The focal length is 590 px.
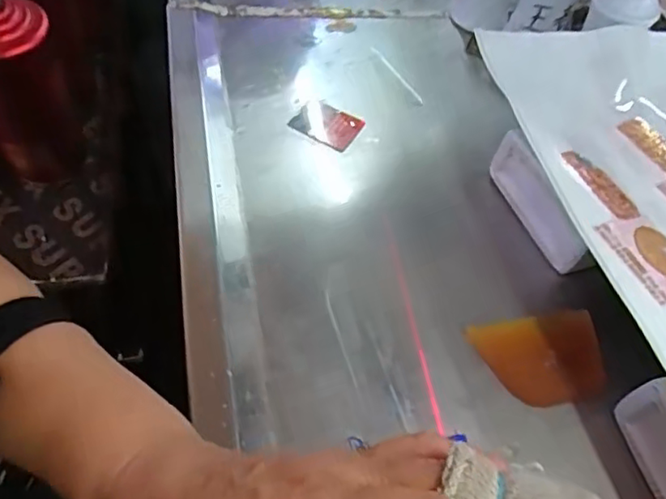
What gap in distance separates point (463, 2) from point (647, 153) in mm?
238

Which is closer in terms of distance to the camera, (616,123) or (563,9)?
(616,123)

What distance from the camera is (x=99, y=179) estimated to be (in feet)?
2.026

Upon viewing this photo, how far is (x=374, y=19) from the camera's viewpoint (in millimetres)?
580

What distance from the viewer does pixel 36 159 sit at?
0.592 metres

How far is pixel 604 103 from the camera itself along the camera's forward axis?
44.8 cm

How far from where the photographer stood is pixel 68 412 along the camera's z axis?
23.4 cm

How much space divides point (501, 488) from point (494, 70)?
332mm

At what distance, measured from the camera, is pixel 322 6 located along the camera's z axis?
1.873 ft

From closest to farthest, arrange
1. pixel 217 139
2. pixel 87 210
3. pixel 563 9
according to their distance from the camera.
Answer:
1. pixel 217 139
2. pixel 563 9
3. pixel 87 210

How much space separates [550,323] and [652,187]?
12.4 centimetres

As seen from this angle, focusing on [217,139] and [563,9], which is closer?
[217,139]

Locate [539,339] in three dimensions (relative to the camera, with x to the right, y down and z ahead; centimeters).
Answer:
(13.0, 5.7, 37.4)

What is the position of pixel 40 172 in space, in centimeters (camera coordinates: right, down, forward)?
(-29.3, -7.7, 59.4)

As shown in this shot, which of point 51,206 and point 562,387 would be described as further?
point 51,206

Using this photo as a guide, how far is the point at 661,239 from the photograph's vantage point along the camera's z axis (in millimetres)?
370

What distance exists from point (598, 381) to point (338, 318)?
16.5 centimetres

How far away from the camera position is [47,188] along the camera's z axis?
0.599 metres

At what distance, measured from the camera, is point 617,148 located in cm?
42.6

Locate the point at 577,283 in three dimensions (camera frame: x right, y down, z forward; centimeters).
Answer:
(17.0, 2.4, 41.1)

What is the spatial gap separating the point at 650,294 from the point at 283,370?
213 millimetres

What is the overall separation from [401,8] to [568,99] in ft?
0.759

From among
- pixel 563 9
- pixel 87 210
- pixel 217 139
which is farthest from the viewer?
pixel 87 210
